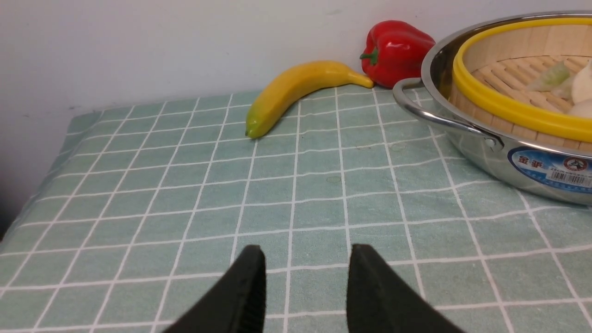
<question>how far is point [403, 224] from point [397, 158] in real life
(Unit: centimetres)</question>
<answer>roughly 8.9 cm</answer>
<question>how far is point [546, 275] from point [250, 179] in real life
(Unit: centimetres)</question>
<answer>roughly 25.7 cm</answer>
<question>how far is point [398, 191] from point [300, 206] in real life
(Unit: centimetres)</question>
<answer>roughly 8.7 cm</answer>
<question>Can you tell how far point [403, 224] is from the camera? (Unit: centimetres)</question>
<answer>Looks like 33.5 cm.</answer>
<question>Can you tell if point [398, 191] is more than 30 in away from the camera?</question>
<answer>no</answer>
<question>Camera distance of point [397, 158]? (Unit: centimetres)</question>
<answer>Around 40.4 cm.</answer>
